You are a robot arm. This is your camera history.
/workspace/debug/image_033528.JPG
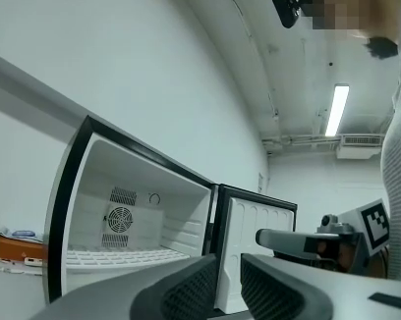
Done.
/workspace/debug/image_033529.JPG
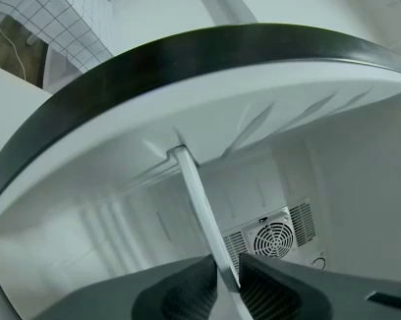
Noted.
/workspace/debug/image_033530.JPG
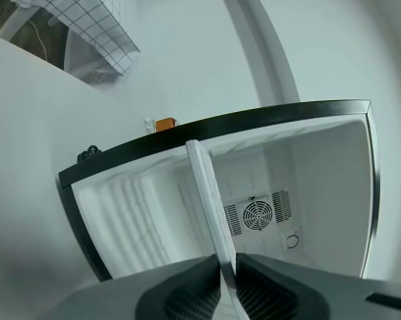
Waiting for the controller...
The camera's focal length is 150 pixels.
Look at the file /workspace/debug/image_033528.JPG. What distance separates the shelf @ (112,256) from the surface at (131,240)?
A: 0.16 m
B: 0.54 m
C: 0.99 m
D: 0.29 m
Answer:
A
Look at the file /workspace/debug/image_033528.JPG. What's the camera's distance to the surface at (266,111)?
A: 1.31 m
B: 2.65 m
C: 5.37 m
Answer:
B
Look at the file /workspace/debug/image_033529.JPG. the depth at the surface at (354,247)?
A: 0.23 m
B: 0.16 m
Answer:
B
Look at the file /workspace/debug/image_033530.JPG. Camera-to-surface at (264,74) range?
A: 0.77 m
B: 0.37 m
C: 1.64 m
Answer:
A
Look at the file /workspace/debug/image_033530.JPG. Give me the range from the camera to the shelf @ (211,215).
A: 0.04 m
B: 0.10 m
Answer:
B
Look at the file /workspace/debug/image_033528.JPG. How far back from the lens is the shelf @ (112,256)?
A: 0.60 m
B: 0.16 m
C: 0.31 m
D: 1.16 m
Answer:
C
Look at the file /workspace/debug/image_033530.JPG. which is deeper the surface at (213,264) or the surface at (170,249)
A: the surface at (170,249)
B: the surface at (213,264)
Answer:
A
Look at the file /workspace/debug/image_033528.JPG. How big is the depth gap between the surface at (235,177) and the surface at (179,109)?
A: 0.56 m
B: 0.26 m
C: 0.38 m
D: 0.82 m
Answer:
D
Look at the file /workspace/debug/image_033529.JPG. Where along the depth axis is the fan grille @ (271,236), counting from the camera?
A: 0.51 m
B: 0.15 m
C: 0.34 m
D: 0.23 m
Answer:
D
